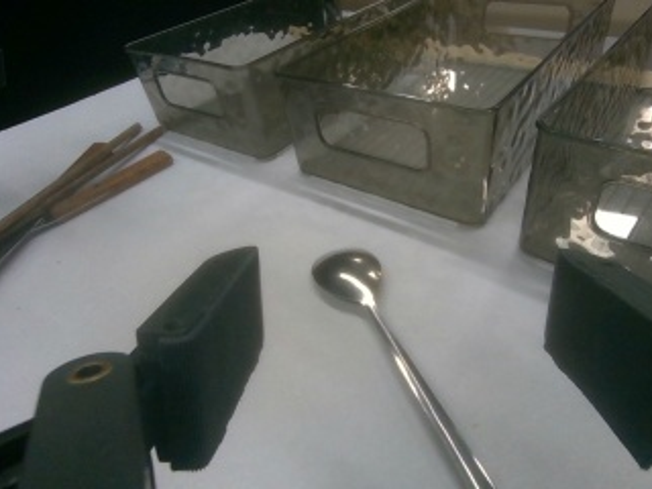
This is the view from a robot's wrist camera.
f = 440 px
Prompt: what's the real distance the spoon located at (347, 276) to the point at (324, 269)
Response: 1.4 cm

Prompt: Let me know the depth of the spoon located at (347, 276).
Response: 25.0 cm

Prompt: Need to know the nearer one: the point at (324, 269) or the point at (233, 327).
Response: the point at (233, 327)

